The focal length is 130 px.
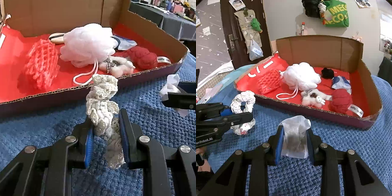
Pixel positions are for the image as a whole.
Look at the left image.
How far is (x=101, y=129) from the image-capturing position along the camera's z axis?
0.308ft

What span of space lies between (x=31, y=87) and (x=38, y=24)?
216mm

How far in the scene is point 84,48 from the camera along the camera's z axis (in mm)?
196

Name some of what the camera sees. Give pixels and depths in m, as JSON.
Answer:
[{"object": "cream crocheted scrunchie", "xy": [102, 105], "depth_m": 0.100}]

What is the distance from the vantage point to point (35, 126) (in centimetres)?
15.6

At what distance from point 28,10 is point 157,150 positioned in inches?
14.70

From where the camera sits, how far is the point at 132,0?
3.433 feet

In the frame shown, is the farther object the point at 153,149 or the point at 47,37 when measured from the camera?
the point at 47,37

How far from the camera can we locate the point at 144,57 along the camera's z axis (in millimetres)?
245

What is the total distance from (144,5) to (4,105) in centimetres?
128.9

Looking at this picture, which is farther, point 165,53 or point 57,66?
point 165,53

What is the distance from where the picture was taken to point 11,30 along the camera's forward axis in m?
0.26

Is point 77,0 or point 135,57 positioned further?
point 77,0

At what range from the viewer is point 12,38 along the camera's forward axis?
24.6cm

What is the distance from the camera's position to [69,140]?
0.08 m

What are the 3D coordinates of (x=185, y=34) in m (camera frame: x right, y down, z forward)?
(0.793, -0.550, 0.937)

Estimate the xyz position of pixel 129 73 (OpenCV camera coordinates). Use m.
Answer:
(0.057, -0.044, 0.236)

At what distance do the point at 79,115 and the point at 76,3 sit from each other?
0.30 meters
